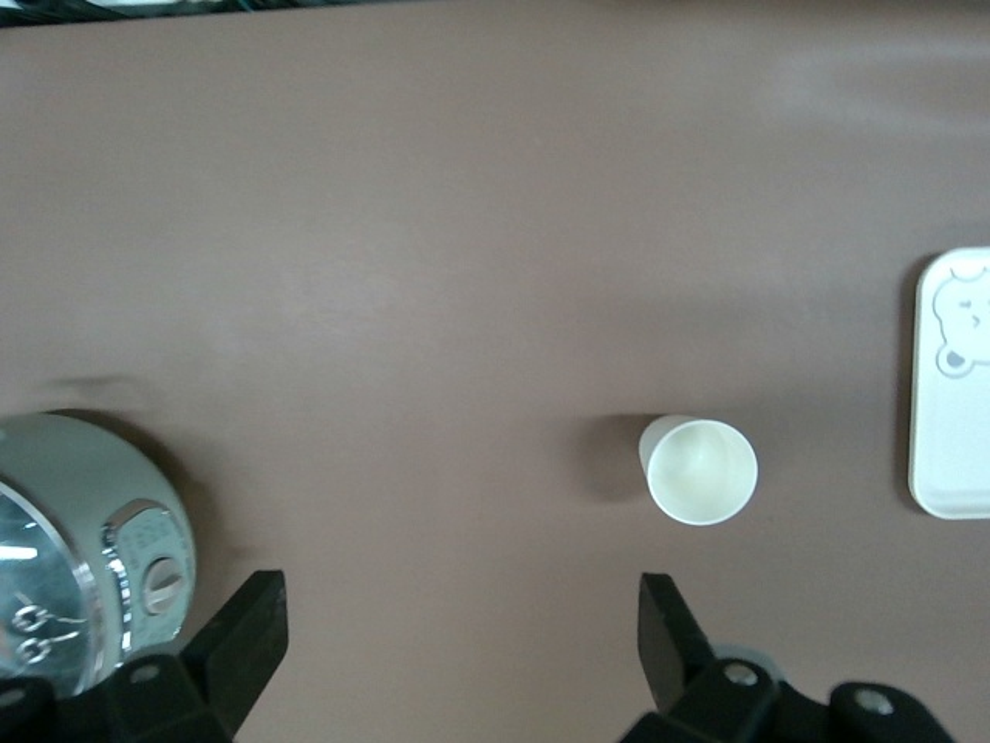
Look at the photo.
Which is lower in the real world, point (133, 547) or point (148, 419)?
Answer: point (148, 419)
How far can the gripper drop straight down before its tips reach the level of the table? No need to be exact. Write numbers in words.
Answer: thirty-five centimetres
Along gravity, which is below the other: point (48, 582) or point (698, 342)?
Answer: point (698, 342)
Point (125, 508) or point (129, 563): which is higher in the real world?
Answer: point (129, 563)
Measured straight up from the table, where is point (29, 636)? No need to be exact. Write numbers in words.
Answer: fourteen centimetres
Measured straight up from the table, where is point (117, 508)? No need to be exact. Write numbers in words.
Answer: nine centimetres
